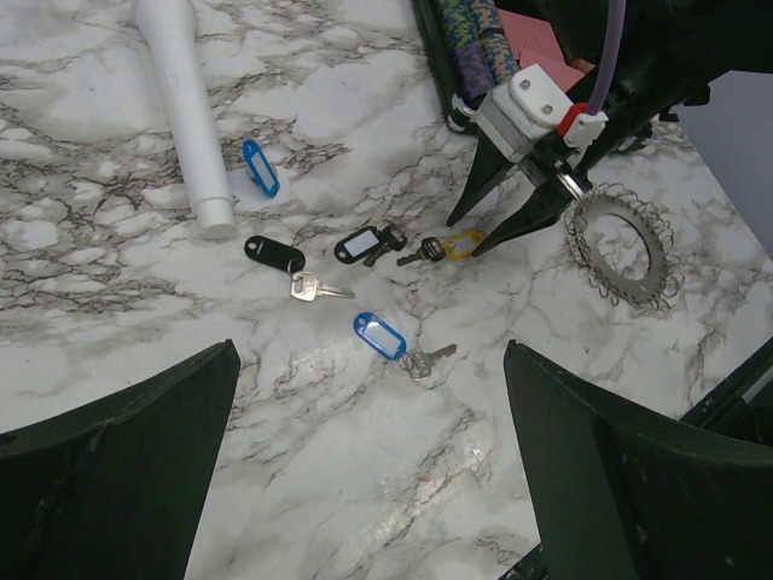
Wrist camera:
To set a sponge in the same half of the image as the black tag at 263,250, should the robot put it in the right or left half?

left

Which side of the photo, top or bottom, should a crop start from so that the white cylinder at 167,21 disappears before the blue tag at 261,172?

top

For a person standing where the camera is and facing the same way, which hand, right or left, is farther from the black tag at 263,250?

right

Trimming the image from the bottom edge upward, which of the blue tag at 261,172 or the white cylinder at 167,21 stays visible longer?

the white cylinder

